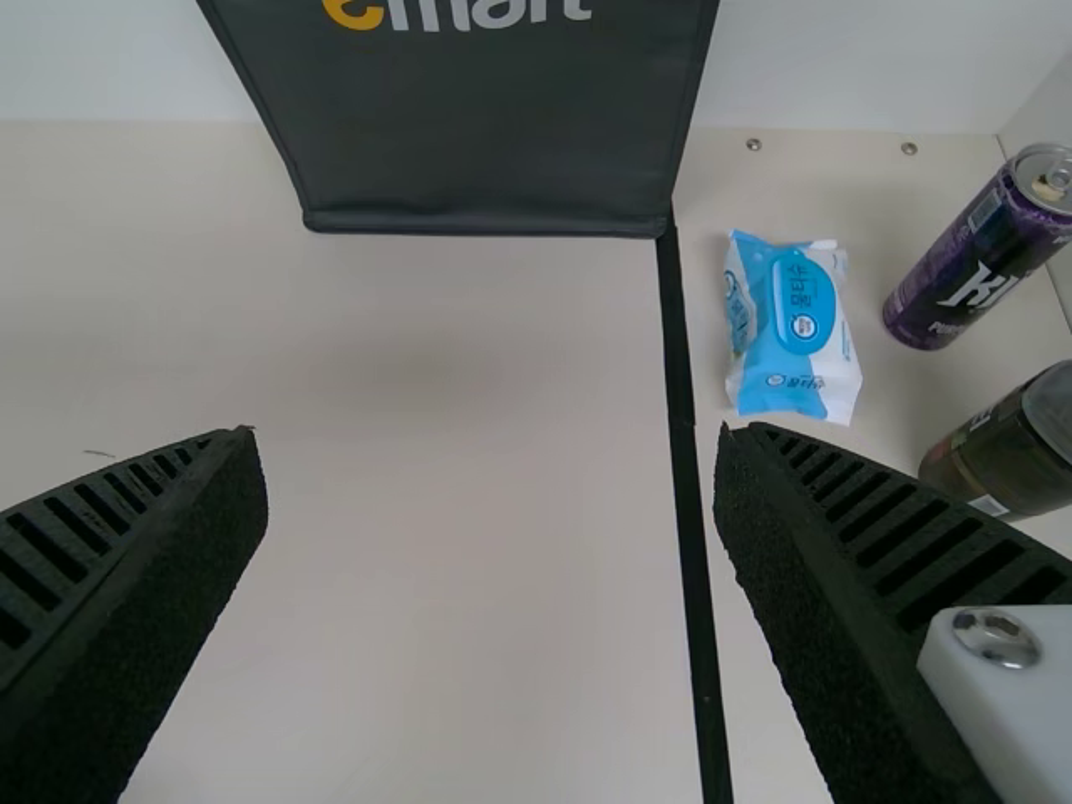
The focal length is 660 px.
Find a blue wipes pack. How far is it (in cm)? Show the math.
Pixel: (794, 364)
Edges: (793, 245), (793, 411)
Size in the image = 411 - 245 = 166 px
True size ≈ 12.0 cm
Depth = focal length · true size / size in the image = 660 · 12.0 / 166 = 47.7 cm
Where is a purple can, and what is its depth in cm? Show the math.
Pixel: (1014, 225)
Edges: (959, 216), (1017, 283)
Size in the image = √((1017 - 959)² + (283 - 216)²) = 89 px
True size ≈ 5.7 cm
Depth = focal length · true size / size in the image = 660 · 5.7 / 89 = 42.3 cm
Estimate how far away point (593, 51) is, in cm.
39.5
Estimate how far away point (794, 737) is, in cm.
39.0
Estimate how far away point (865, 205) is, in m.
0.562
